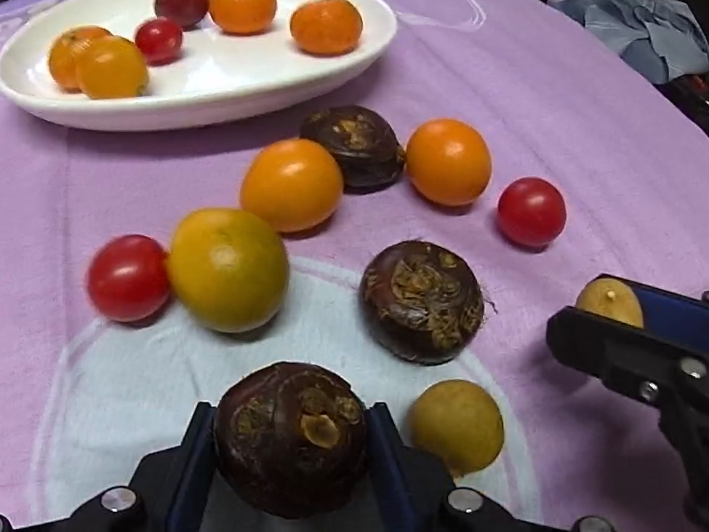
[INFO] closer: the red tomato at [129, 284] or the dark brown fruit at [290, 426]: The dark brown fruit
[INFO] the dark brown fruit at [290, 426] to the red tomato at [129, 284] dist: 6.8 centimeters
[INFO] the yellow fruit at [225, 258] z-depth: 12.6 centimeters
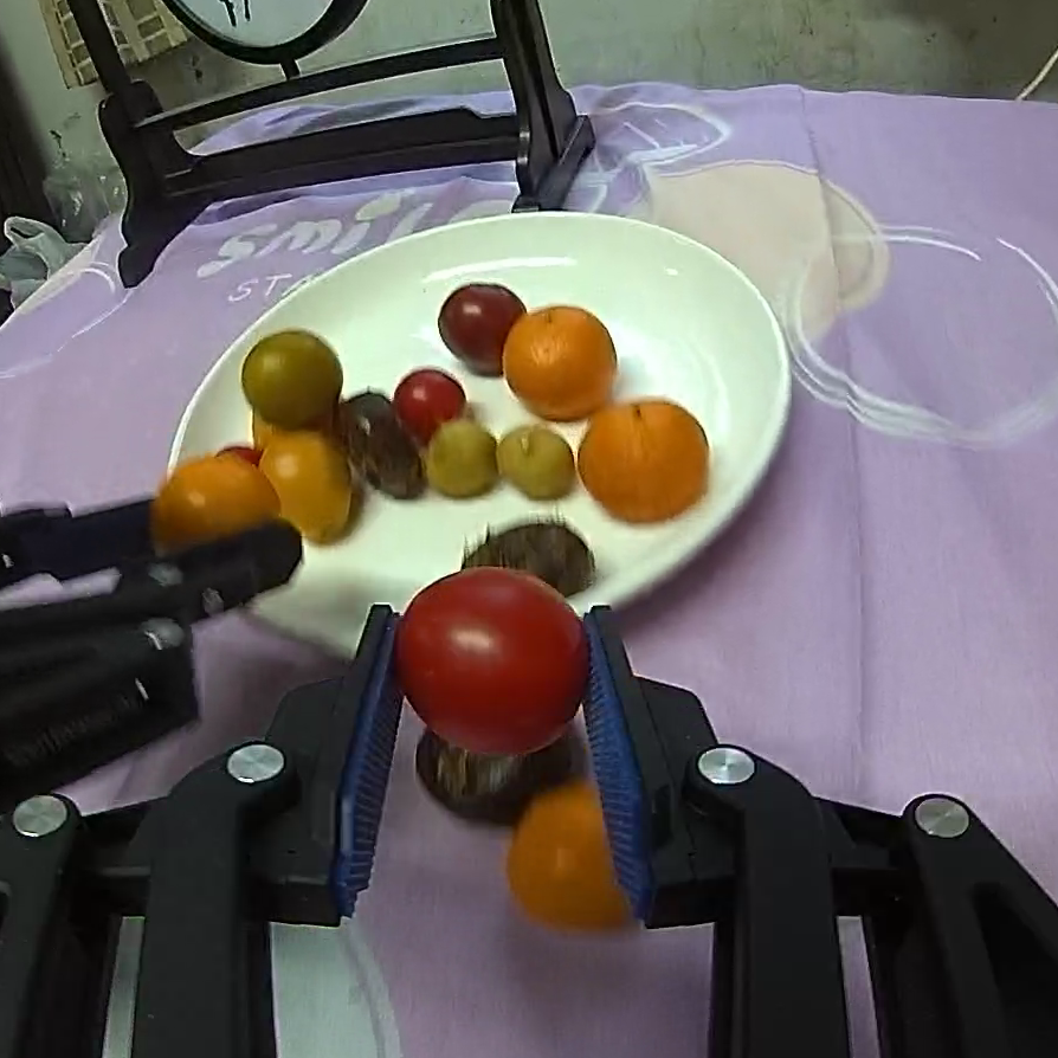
[INFO] closer: the small orange at [557, 355] or the tomato at [491, 653]: The tomato
[INFO] the smaller orange fruit at [208, 498] to the small orange at [557, 355] dist: 14.5 centimeters
[INFO] the smaller orange fruit at [208, 498] z-depth: 17.7 centimeters
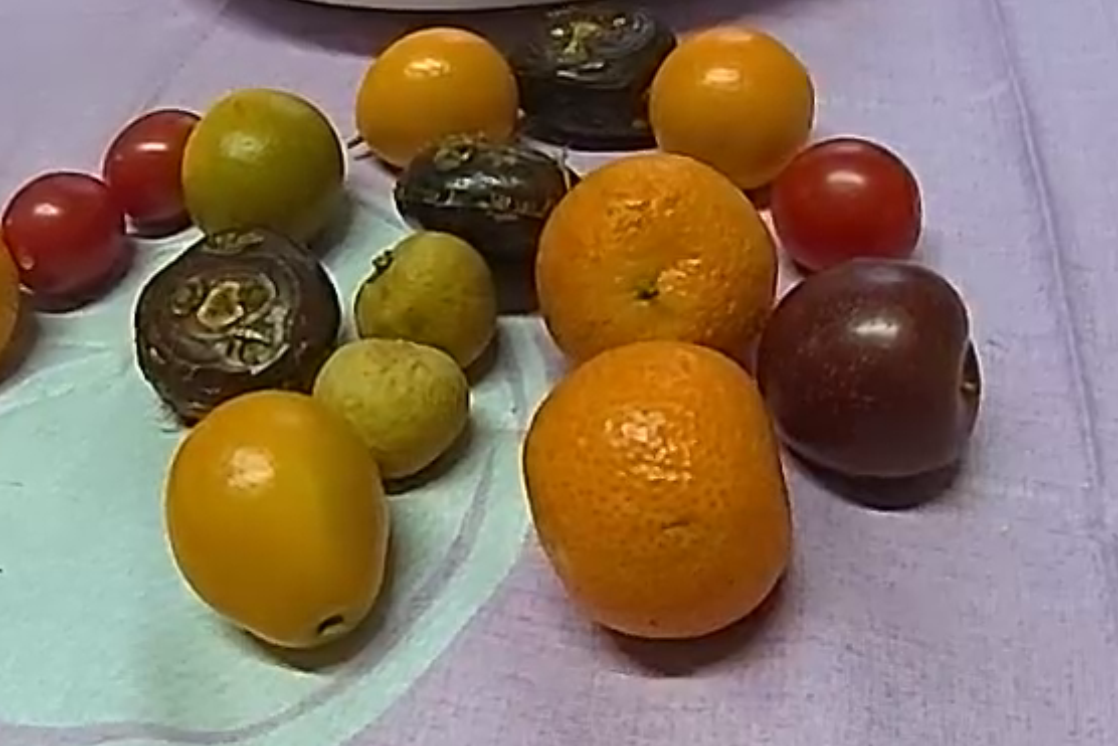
[INFO] the smooth orange at [648, 457] z-depth: 17.3 centimeters
